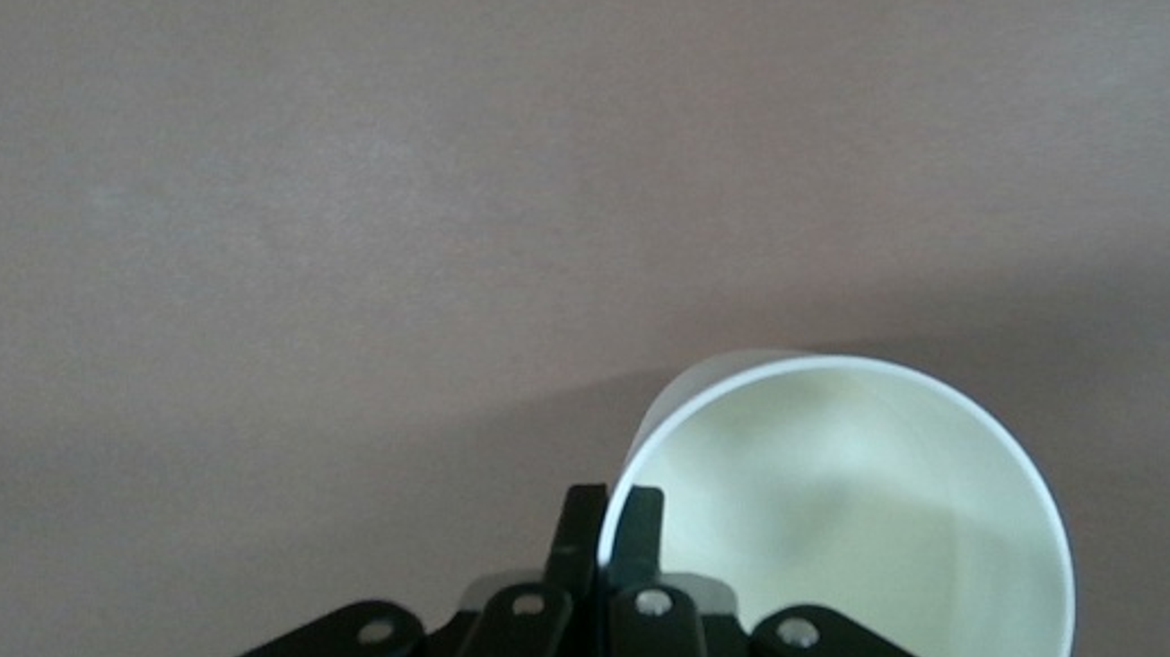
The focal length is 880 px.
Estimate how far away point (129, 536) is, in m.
0.251
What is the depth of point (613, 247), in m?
0.251
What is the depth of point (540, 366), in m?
0.251
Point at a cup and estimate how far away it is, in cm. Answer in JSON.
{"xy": [836, 479], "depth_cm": 20.6}
